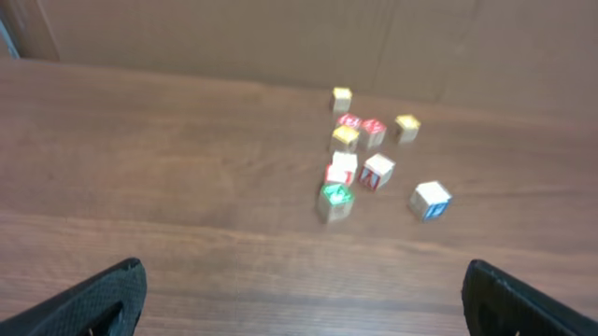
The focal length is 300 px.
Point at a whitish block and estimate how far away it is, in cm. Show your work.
Position in the image: (431, 197)
Edge pixels: (415, 214), (443, 186)
Size in the image = √((443 - 415)² + (214 - 186)²) = 40 px
Actual size ≈ 4.9 cm
Distance = focal length × actual size / size in the image = 300 × 4.9 / 40 = 36.8 cm
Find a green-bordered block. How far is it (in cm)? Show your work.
Position in the image: (334, 202)
Edge pixels: (335, 184), (335, 219)
Size in the image = 219 - 184 = 35 px
Actual size ≈ 4.1 cm
Distance = focal length × actual size / size in the image = 300 × 4.1 / 35 = 35.1 cm
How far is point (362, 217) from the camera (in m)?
0.368
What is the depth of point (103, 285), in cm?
7.4
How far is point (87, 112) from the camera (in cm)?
47.3
